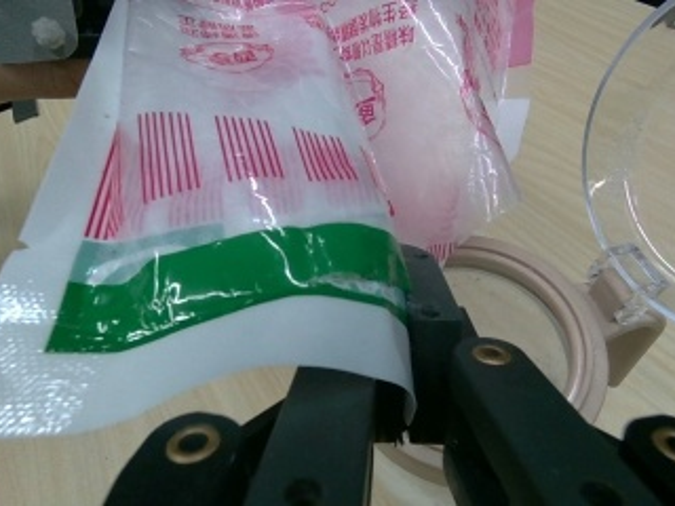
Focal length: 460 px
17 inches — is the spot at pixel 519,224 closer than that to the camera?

yes

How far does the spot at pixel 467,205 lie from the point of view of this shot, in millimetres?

150 millimetres

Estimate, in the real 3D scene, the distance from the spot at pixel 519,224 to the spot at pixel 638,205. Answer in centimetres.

14.5 centimetres

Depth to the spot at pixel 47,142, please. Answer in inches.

15.4 inches

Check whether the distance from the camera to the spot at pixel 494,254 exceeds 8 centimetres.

yes

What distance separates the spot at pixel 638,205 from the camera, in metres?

0.134 metres

